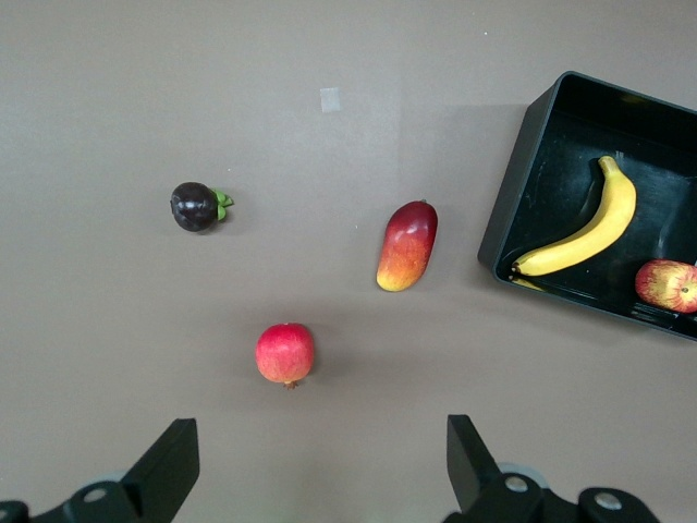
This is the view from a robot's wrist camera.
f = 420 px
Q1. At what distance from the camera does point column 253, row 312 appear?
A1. about 59.5 cm

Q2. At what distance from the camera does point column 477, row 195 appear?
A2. about 56.7 cm

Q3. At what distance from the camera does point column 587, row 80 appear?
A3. about 44.7 cm

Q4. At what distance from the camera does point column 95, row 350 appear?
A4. about 60.5 cm

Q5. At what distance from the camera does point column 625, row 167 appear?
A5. about 55.9 cm

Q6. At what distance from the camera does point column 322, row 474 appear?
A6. about 63.5 cm

